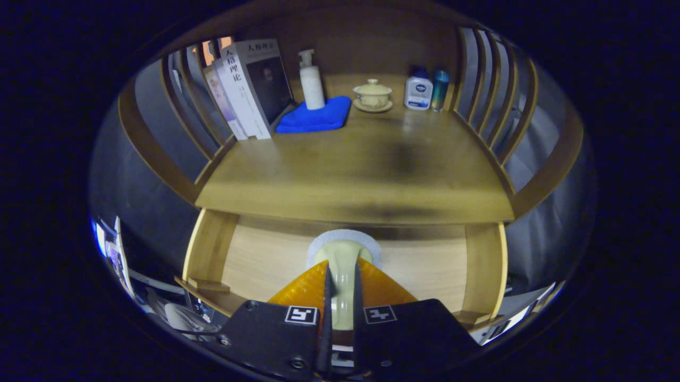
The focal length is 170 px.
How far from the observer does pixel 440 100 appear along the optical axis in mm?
314

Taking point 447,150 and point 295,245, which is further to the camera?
point 295,245

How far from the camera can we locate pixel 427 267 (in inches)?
9.84

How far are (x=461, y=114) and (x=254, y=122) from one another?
0.460 meters

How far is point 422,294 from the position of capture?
22.5 centimetres

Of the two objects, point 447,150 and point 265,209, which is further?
point 447,150

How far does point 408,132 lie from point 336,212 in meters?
0.224

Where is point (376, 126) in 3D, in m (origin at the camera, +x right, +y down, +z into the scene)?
(0.063, -0.161, 0.308)

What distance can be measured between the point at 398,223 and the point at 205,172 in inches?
13.74

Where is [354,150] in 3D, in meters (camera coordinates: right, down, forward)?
(0.015, -0.086, 0.267)

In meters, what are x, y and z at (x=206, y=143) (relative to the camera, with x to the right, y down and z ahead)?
(-0.273, -0.124, 0.247)

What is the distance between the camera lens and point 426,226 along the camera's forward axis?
19.0cm

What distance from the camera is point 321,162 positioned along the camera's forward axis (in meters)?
0.257

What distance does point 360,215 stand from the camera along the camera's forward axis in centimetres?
20.1

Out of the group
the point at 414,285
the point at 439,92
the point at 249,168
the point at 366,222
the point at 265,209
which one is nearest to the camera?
the point at 366,222

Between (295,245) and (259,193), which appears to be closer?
(259,193)

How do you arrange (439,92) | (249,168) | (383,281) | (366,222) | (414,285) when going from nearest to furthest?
(383,281), (366,222), (414,285), (249,168), (439,92)

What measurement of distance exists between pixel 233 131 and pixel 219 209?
21.3 cm

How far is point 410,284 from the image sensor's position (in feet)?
0.784

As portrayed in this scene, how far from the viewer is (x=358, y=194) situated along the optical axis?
0.714ft

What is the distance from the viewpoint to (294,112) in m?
0.332

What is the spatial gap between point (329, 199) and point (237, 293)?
298 mm

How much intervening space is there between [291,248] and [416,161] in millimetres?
274
